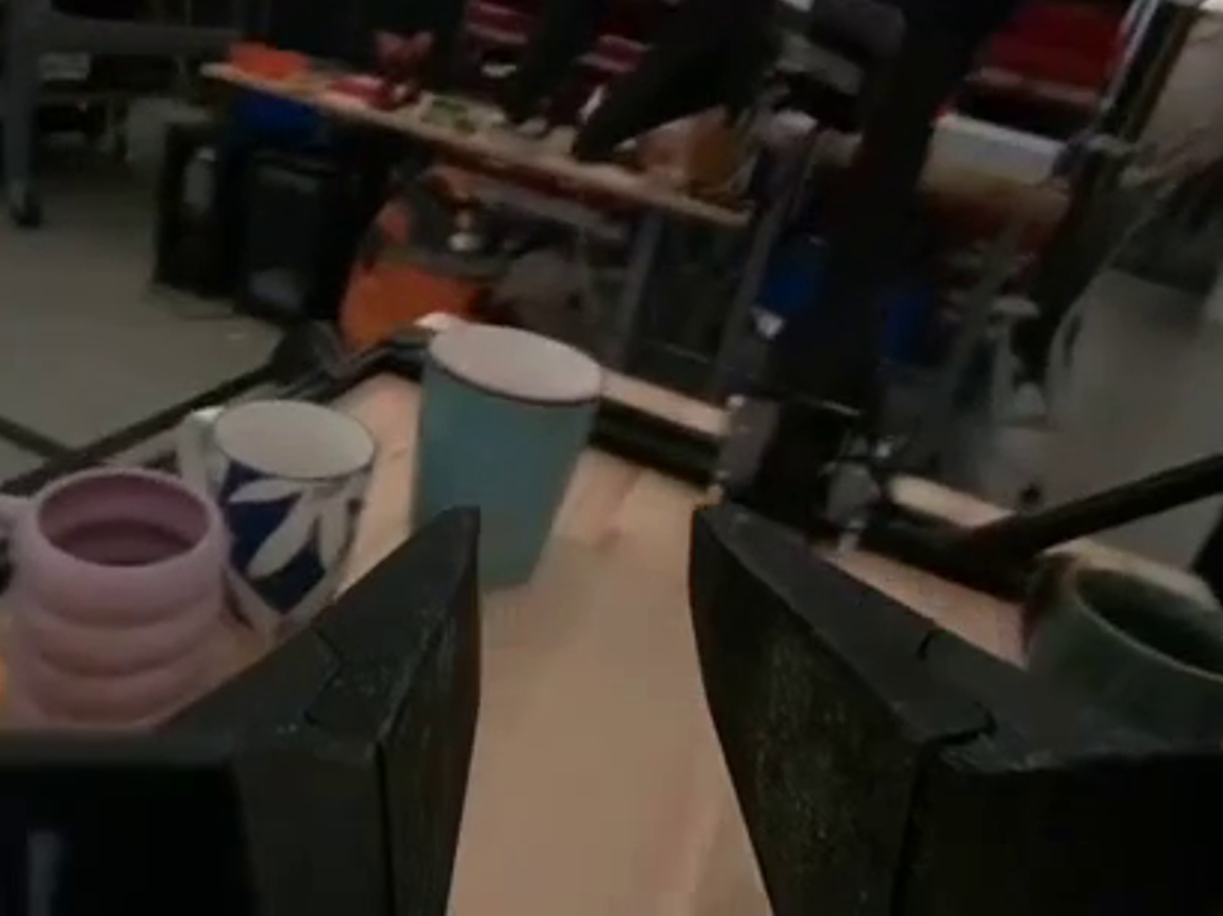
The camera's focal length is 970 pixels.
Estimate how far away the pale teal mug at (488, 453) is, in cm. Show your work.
True span ≈ 7.9 cm
Edge pixels: (420, 435), (569, 475)
Span in the image = √((569 − 420)² + (475 − 435)²) = 154 px
Depth = focal length × true span / span in the image = 970 × 7.9 / 154 = 49.8 cm
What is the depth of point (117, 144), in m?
4.359
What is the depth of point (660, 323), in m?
3.337
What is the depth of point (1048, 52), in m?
3.112
